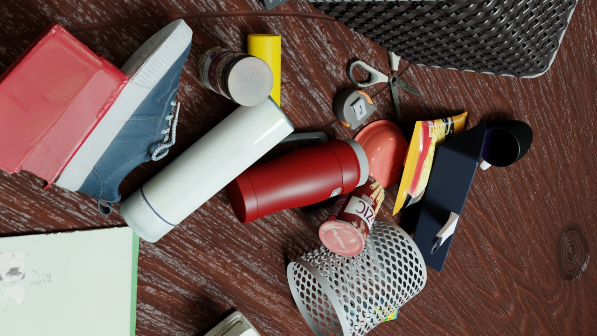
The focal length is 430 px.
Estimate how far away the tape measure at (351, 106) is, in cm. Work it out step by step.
Endpoints: (366, 93), (338, 120)
Real span: about 6.0 cm
Apparent span = sqrt((366 - 338)^2 + (120 - 93)^2) = 39 px
Depth = focal length * real span / apparent span = 430 * 6.0 / 39 = 66.2 cm
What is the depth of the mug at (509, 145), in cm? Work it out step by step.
Endpoints: (483, 144), (531, 144)
Real span: about 9.9 cm
Apparent span = 531 - 483 = 48 px
Depth = focal length * real span / apparent span = 430 * 9.9 / 48 = 88.7 cm
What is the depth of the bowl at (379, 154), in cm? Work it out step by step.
Endpoints: (372, 122), (396, 183)
Real span: about 11.1 cm
Apparent span = sqrt((396 - 372)^2 + (183 - 122)^2) = 66 px
Depth = focal length * real span / apparent span = 430 * 11.1 / 66 = 72.3 cm
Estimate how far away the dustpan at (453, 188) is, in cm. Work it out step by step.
Endpoints: (481, 123), (432, 268)
Real span: about 26.9 cm
Apparent span = sqrt((481 - 432)^2 + (268 - 123)^2) = 153 px
Depth = focal length * real span / apparent span = 430 * 26.9 / 153 = 75.6 cm
